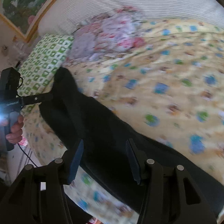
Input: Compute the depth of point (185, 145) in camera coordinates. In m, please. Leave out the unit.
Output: 0.135
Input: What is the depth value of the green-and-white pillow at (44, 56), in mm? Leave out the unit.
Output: 509
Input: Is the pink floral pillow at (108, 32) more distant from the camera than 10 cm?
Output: Yep.
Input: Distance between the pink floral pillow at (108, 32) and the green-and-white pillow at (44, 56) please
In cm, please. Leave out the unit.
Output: 44.9
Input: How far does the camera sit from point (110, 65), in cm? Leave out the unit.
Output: 35.3
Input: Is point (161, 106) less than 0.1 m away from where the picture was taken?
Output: Nope.
